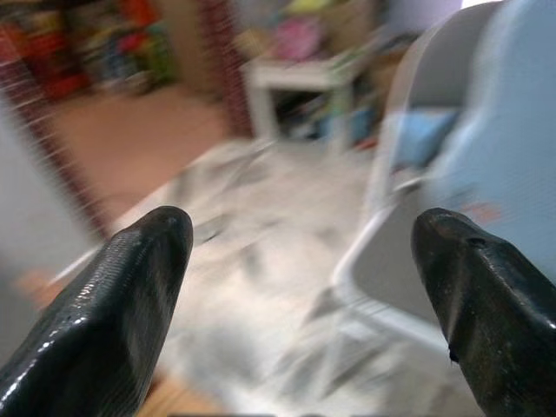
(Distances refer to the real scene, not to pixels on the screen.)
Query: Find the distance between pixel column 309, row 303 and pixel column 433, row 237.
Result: 39 inches
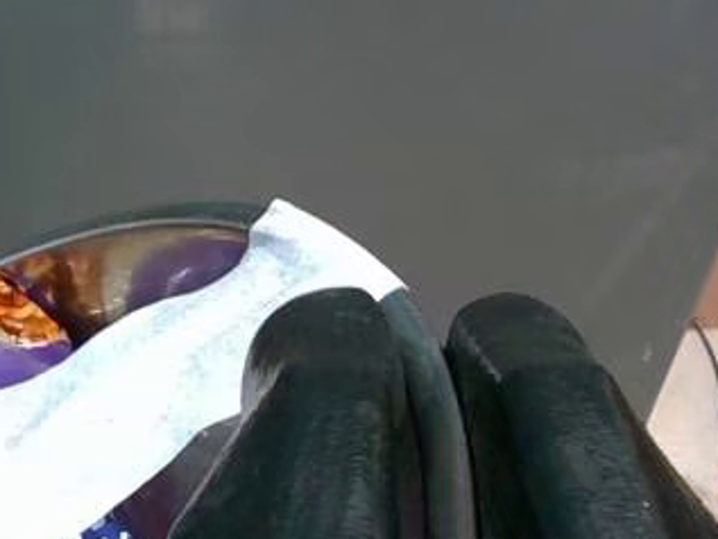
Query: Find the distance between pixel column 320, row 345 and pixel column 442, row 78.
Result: 9 inches
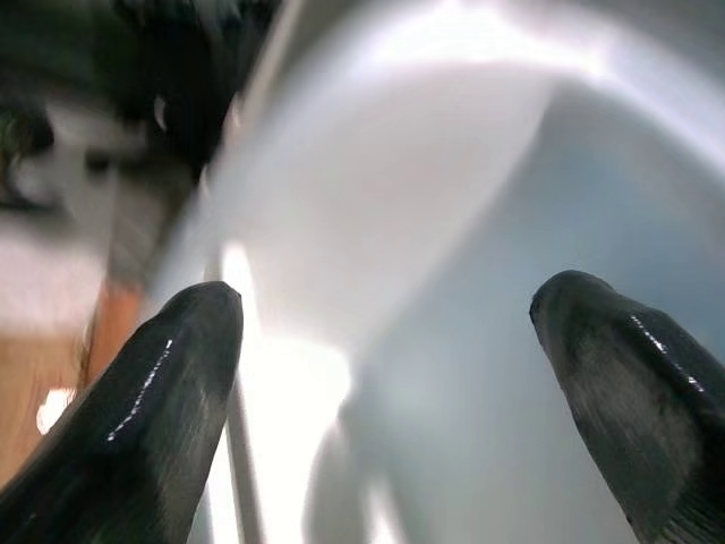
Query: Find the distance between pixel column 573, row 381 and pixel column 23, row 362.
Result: 40 inches
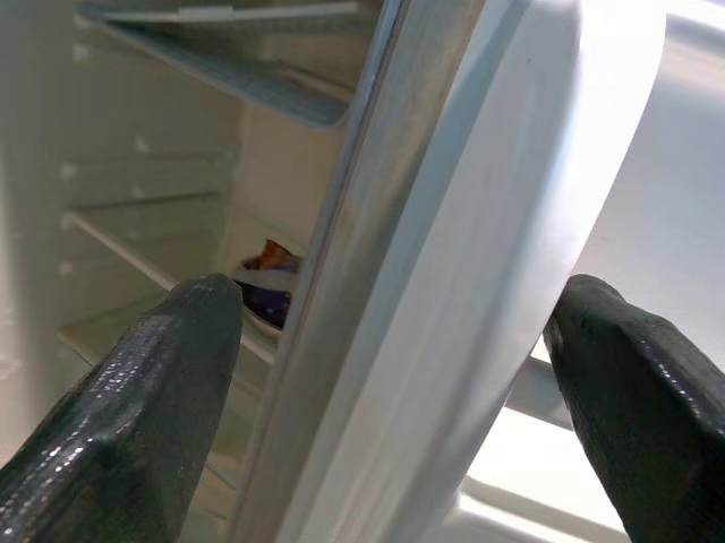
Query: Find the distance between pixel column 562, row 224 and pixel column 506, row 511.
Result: 3 inches
